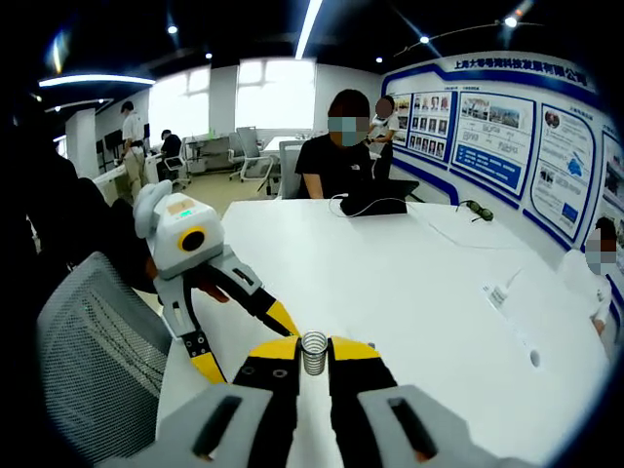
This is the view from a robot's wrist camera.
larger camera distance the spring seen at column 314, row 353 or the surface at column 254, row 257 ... the surface at column 254, row 257
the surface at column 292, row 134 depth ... 3.95 meters
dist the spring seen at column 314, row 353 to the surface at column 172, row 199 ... 0.17 meters
